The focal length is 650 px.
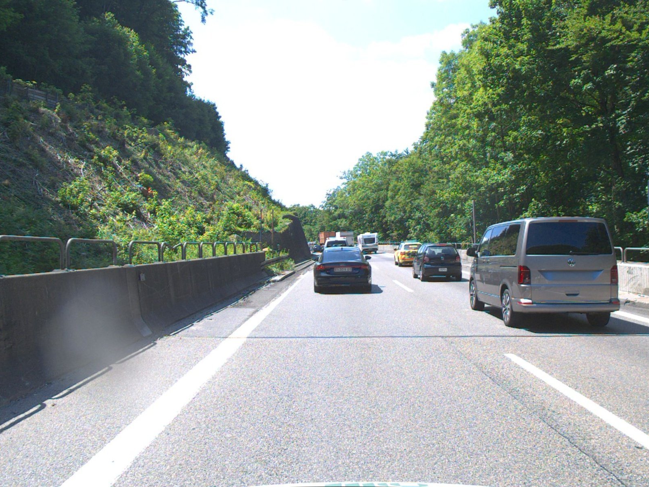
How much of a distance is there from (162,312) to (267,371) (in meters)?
4.95

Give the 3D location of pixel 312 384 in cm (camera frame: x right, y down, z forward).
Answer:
(-13, 149, 731)

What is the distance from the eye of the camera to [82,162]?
1539 inches

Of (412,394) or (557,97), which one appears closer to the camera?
(412,394)

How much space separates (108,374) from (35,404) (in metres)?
1.52

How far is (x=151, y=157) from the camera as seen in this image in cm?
4836

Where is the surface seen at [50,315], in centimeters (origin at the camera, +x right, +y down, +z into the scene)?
(-318, 80, 770)

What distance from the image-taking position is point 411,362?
8.61 meters

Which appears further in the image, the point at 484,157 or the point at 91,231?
the point at 484,157

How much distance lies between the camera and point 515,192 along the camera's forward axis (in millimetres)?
44051

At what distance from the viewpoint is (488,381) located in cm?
736

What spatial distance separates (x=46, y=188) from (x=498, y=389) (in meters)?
29.7

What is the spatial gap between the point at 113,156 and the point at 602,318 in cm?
3537

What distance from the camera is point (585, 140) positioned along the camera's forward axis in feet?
96.9

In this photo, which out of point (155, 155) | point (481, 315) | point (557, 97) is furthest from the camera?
point (155, 155)

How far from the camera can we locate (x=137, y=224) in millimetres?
35160

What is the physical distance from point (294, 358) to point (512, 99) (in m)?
23.9

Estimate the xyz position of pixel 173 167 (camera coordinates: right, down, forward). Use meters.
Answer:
(-11.68, -5.66, 51.08)

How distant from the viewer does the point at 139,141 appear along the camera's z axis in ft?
172

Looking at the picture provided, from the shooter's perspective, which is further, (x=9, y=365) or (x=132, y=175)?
(x=132, y=175)

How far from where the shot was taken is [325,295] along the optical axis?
2025 cm

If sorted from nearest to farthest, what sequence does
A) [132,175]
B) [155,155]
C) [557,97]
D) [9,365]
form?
[9,365] → [557,97] → [132,175] → [155,155]

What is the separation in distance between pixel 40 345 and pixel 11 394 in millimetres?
1106
